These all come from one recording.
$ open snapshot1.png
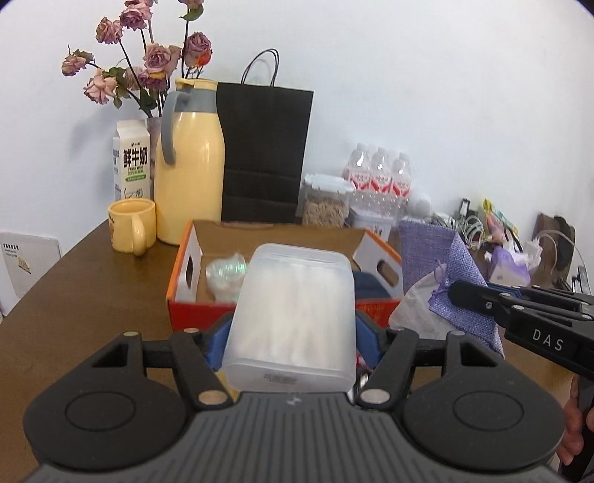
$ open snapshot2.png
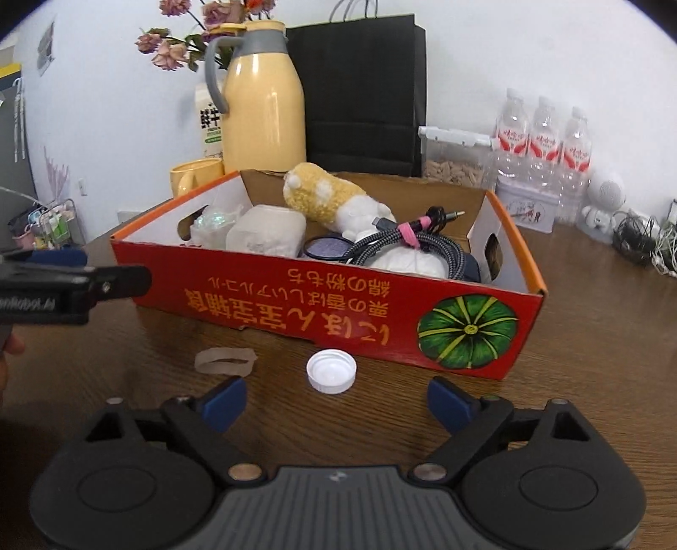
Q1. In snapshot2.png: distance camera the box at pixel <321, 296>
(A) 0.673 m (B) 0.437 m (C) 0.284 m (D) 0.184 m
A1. (D) 0.184 m

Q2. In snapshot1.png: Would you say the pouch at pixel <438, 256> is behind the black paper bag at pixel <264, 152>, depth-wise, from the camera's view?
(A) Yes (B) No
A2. (B) No

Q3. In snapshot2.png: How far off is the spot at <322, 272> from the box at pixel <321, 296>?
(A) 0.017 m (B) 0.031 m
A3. (A) 0.017 m

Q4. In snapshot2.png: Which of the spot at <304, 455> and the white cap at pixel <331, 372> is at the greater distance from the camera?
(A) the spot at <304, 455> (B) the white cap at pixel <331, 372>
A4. (B) the white cap at pixel <331, 372>

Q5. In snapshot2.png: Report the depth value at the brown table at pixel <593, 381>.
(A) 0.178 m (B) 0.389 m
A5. (A) 0.178 m

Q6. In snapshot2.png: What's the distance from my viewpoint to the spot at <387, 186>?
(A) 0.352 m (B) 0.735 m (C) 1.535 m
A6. (A) 0.352 m

